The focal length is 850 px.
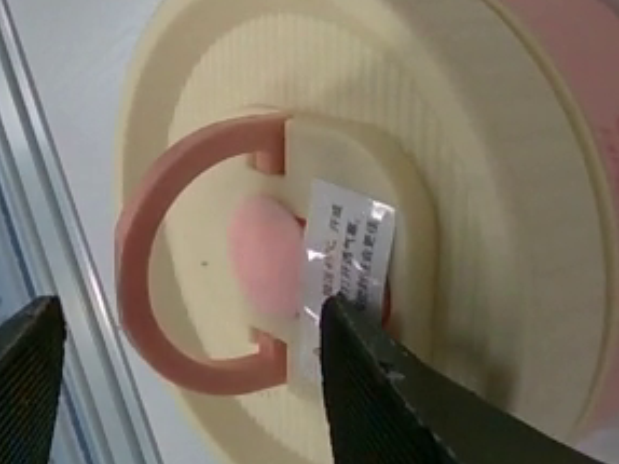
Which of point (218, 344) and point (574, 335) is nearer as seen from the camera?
point (574, 335)

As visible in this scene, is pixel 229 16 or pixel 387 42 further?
pixel 229 16

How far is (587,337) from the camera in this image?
0.134 meters

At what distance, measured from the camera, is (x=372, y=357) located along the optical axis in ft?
0.382

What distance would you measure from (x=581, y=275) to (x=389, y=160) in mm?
33

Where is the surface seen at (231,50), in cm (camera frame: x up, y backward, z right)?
(3.6, -16.5, -1.5)

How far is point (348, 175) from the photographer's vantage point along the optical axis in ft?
0.471

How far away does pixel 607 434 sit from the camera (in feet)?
0.634

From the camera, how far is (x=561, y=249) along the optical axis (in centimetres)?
12.8

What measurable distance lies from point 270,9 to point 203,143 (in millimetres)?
28

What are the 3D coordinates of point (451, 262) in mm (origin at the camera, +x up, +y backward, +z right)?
(-5, -136, 22)

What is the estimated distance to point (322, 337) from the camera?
0.151 m

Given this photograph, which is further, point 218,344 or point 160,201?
point 218,344

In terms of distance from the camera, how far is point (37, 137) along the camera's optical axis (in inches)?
14.62

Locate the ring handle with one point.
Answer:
(167, 257)

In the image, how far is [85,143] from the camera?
342 millimetres

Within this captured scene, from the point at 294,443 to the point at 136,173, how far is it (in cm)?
7.1

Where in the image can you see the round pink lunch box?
[609, 171]

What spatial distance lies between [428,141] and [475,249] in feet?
0.060
